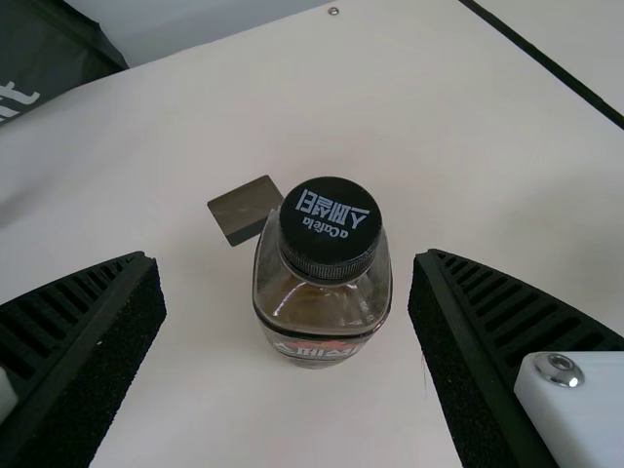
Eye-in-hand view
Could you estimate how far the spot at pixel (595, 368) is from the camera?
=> Around 6.4 centimetres
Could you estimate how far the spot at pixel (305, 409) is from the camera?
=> Around 26.4 centimetres
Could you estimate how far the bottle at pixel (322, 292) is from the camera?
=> Around 14.7 centimetres
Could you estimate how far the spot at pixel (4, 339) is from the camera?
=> Around 7.7 centimetres
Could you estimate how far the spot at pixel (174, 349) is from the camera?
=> Around 27.9 centimetres
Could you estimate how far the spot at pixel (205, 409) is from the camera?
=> Around 26.2 centimetres
